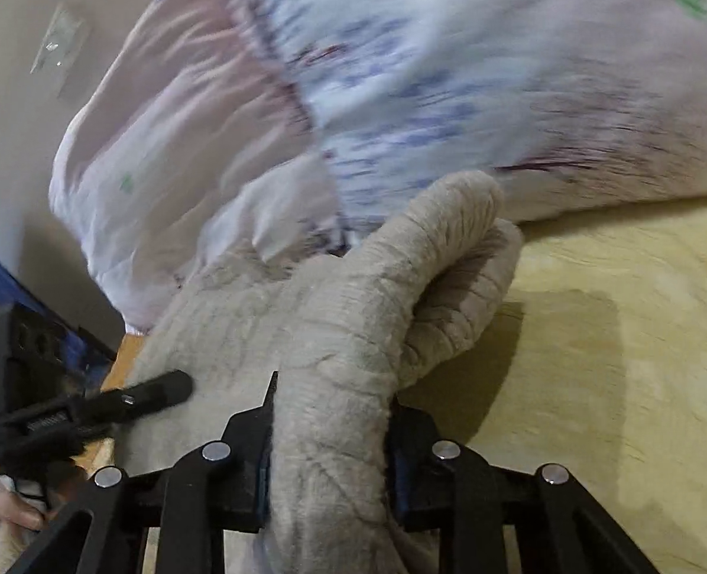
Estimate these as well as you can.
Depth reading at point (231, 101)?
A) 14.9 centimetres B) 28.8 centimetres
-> B
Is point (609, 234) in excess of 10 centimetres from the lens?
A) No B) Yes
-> B
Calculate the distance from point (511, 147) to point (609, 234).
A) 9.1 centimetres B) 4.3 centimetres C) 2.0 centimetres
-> A
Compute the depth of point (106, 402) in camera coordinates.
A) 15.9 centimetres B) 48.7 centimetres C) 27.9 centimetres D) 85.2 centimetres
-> A
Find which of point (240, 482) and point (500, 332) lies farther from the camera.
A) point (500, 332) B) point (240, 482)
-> A
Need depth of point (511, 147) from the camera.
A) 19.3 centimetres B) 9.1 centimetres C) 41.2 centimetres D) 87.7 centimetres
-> A
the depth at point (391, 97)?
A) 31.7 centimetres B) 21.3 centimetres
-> B
